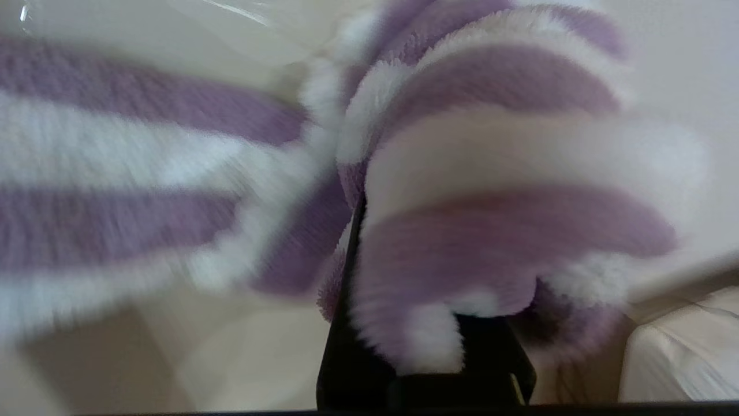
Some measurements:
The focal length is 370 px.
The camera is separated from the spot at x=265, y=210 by 15.4 centimetres.
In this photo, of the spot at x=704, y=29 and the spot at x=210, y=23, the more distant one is the spot at x=704, y=29.
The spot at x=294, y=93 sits 14.5 centimetres from the camera.
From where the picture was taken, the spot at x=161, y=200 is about 14.0 centimetres away.
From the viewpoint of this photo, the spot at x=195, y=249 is 15.6 centimetres away.
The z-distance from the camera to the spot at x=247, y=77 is 14.4 centimetres.
